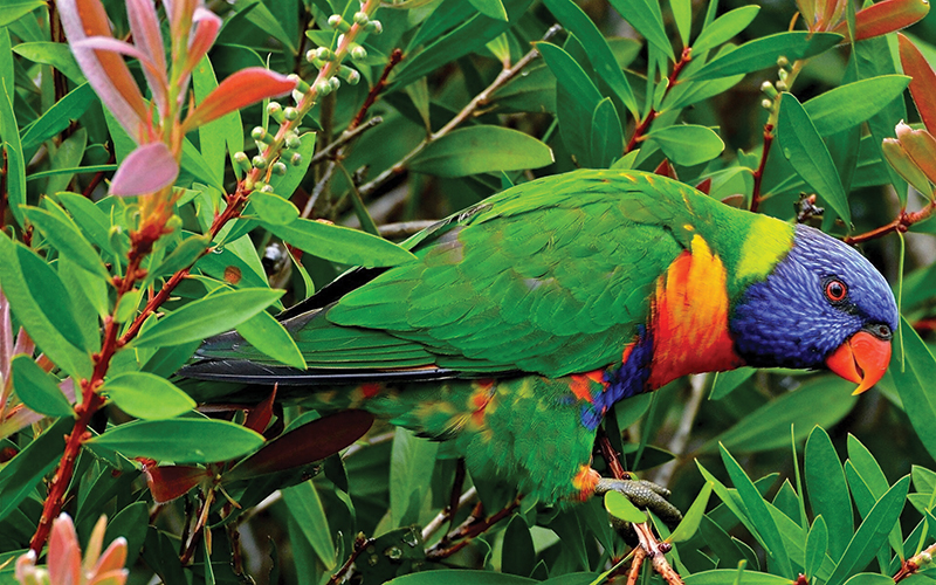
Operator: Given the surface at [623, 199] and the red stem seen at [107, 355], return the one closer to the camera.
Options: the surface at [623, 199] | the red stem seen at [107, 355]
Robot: the red stem seen at [107, 355]
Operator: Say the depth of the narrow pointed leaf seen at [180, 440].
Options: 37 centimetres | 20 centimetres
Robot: 37 centimetres
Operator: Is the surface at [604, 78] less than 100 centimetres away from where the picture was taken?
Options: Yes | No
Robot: Yes
